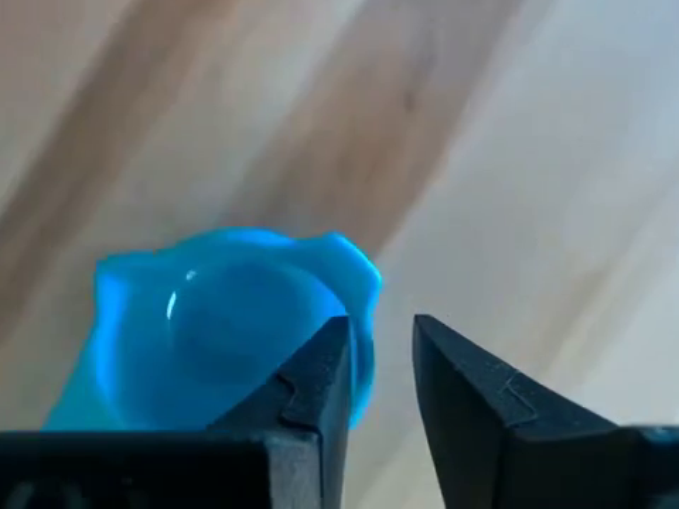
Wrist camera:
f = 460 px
- where's the blue cup from the tool tip, lateral vertical and depth
Roughly is fine. Use a full sentence.
- The TCP reaches the blue cup after a tool-frame translation of 0.04 meters to the left, 0.00 meters up and 0.01 meters forward.
